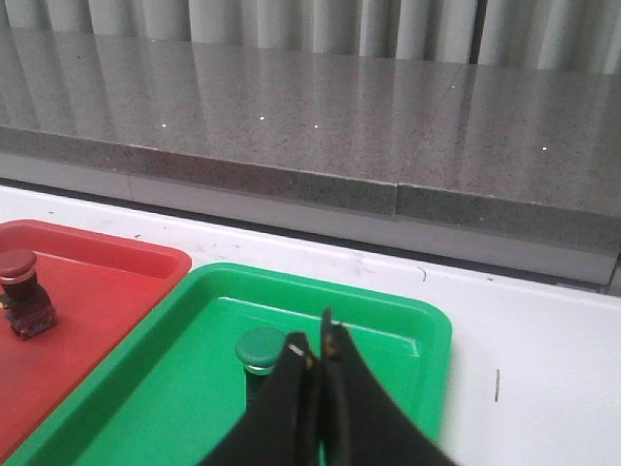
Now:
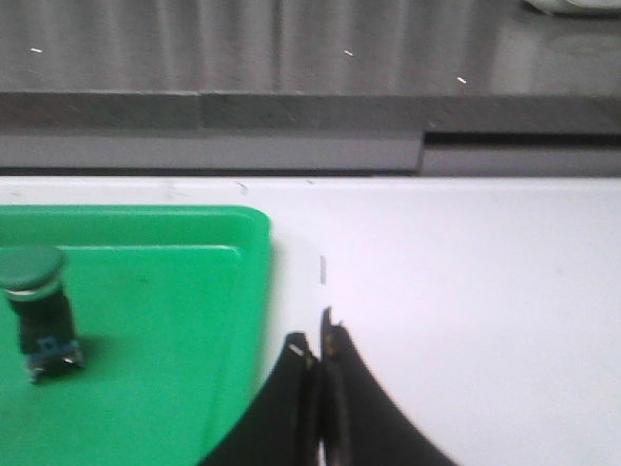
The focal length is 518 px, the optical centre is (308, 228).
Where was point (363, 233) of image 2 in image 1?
[540, 347]
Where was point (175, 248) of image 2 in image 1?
[361, 328]
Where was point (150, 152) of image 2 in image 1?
[344, 225]
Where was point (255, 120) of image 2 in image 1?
[445, 215]
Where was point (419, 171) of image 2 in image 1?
[608, 285]
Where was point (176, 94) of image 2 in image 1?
[378, 183]
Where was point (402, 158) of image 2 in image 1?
[589, 269]
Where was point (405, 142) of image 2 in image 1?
[597, 257]
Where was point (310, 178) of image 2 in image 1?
[488, 272]
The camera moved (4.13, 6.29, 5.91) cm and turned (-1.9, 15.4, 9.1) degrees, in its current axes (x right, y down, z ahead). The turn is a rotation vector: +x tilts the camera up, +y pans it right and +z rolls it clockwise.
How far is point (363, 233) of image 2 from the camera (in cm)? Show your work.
Same point in image 1: (540, 347)
Lens distortion: small
Without the rotation = (540, 347) rotated by (1.9, -15.4, -9.1) degrees = (400, 296)
Parallax in y = 296 - 233 = 63 px
Pixels from centre = 296 - 228 = 68 px
Depth = (focal length * move down - pixels from centre * move ahead) / parallax = (518 * 6.29 - 68 * 5.91) / 63 = (3258.22 - 401.88) / 63 = 2856.34 / 63 = 45.3 cm
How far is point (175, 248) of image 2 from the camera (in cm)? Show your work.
Same point in image 1: (361, 328)
Lens distortion: small
Without the rotation = (361, 328) rotated by (1.9, -15.4, -9.1) degrees = (235, 312)
Parallax in y = 312 - 248 = 64 px
Pixels from centre = 312 - 228 = 84 px
Depth = (focal length * move down - pixels from centre * move ahead) / parallax = (518 * 6.29 - 84 * 5.91) / 64 = (3258.22 - 496.44) / 64 = 2761.78 / 64 = 43.2 cm
